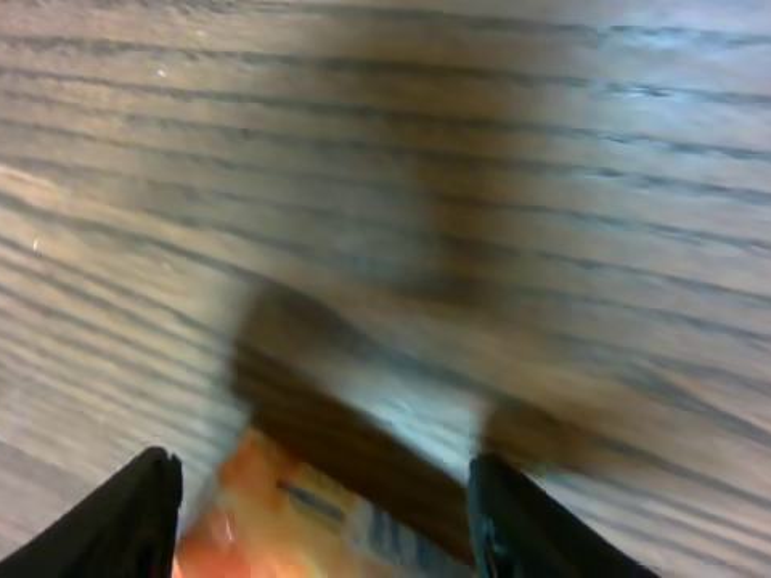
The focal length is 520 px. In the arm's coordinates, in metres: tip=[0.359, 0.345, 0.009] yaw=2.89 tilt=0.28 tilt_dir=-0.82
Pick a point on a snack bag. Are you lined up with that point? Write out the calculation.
Snack bag: at (285, 527)
Spot straight below the gripper: (351, 437)
Error right in the image ≈ -0.007 m
Error up in the image ≈ -0.008 m
Image right, in the arm's axes = (cos(yaw), sin(yaw)) = (cos(2.89), sin(2.89)) = (-0.969, 0.249)
Image up, in the arm's axes = (-sin(yaw), cos(yaw)) = (-0.249, -0.969)
Move = error right × image right + error up × image up = -0.007 × (-0.969, 0.249) + (-0.008) × (-0.249, -0.969) = (0.009, 0.006) m
Target = tip + move = (0.359, 0.345) + (0.009, 0.006) = (0.368, 0.351) m
Length of the move = √(0.009² + 0.006²) = 0.011 m
Lined up (within 0.02 m)? 0.011 < 0.02, so yes
